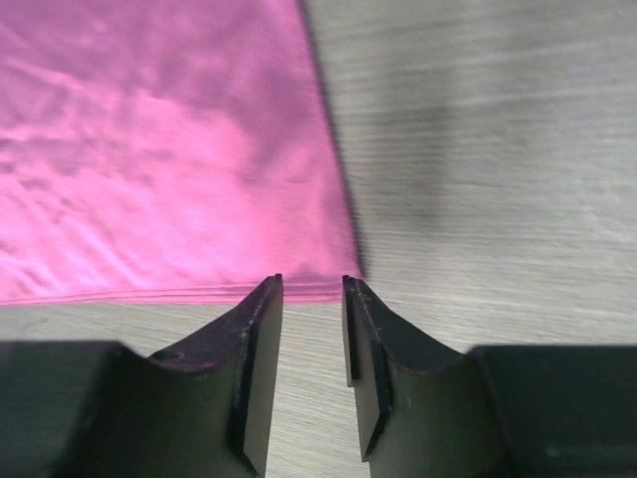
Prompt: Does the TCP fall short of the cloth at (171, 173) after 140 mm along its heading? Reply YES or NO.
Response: NO

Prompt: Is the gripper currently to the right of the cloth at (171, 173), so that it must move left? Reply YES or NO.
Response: YES

